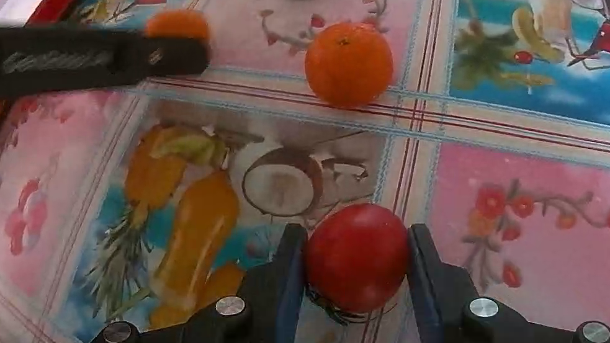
The true width of the shiny red tomato is 34 mm.
